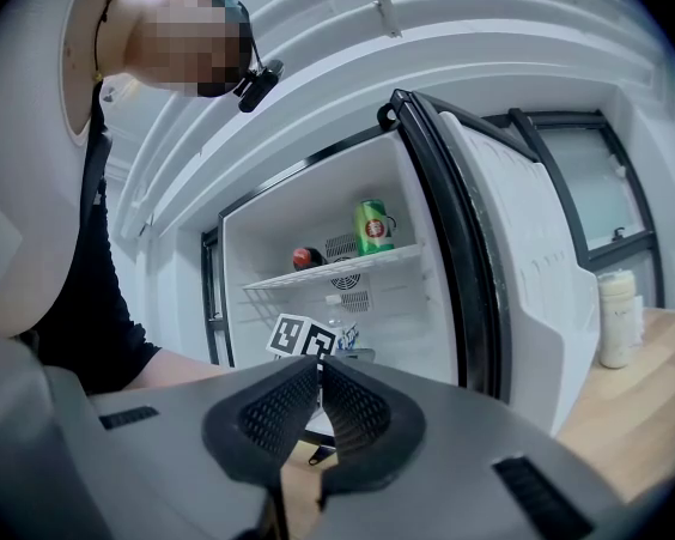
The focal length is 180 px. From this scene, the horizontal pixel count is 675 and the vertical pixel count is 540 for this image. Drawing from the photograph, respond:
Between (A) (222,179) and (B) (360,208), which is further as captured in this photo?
(A) (222,179)

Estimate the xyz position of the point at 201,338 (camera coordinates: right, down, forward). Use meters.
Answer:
(-1.189, 0.612, 1.292)

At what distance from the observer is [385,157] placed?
9.75 inches

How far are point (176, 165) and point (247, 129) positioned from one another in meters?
0.55

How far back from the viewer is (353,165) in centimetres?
26.5

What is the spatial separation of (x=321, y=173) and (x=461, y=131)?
0.20 metres

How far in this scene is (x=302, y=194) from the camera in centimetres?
31.7

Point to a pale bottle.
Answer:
(618, 316)

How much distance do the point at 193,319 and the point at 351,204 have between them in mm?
1649

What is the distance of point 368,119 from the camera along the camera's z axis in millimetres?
719

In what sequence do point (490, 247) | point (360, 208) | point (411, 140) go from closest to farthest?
point (490, 247)
point (411, 140)
point (360, 208)

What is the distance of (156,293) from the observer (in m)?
1.38

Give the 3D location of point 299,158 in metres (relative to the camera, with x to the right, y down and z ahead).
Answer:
(-0.206, -0.633, 0.914)

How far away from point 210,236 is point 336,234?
1.56 meters

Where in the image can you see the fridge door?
(524, 279)

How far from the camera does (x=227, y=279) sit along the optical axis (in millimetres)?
330

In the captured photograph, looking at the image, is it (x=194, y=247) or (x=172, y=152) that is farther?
(x=194, y=247)

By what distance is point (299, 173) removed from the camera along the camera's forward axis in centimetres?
26.8

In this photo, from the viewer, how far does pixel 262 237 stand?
0.43 metres
